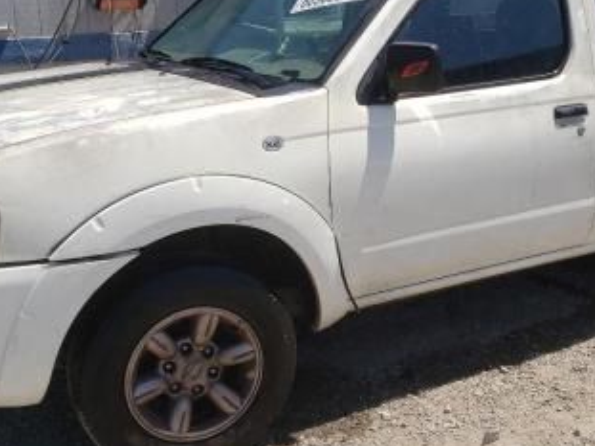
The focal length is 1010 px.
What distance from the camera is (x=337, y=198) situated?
3.70m

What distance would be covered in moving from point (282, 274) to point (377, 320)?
138cm

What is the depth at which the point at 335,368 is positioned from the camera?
4.53 metres

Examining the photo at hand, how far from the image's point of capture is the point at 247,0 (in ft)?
14.8

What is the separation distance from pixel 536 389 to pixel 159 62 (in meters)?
2.18

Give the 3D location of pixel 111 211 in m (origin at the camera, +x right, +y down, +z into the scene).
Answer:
(-0.59, -0.04, 3.26)

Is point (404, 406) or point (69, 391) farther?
point (404, 406)

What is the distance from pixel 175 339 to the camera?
139 inches

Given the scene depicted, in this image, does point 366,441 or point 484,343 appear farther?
point 484,343

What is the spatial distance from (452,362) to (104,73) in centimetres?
199

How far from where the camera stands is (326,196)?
3670 mm

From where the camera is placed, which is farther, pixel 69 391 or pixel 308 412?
pixel 308 412

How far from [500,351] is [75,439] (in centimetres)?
196

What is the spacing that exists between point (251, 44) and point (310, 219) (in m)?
0.95

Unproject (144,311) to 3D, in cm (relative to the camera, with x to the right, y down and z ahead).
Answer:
(-51, 29, 338)

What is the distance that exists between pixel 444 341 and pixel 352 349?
0.44 m

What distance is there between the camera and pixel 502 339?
479 centimetres

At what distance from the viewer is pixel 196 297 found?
137 inches

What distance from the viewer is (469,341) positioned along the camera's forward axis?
4771 mm

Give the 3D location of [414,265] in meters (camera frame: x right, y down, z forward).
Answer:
(0.46, 0.17, 3.96)

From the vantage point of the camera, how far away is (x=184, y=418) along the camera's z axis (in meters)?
3.59
